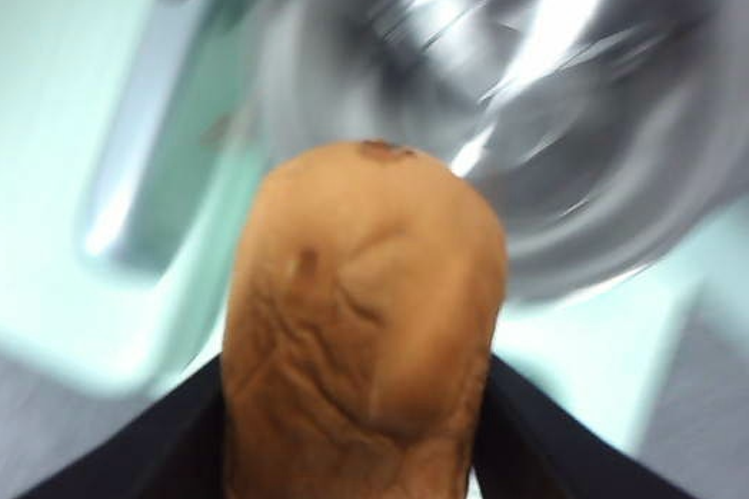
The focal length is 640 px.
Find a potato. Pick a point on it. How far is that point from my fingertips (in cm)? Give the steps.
Where the fingertips would meet: pixel (353, 367), depth ≈ 12.3 cm
Potato: pixel (365, 345), depth ≈ 8.5 cm
Ahead = object depth - fingertip depth = 8.5 - 12.3 = -3.8 cm
Right of the fingertips ≈ 0.1 cm
Down from the fingertips ≈ -1.2 cm
Straight-line distance = sqrt(ahead^2 + right^2 + down^2) = sqrt((-3.8)^2 + 0.1^2 + (-1.2)^2) = 4.0 cm
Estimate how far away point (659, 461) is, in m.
0.299
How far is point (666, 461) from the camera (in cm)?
29.8
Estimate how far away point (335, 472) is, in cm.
8.8
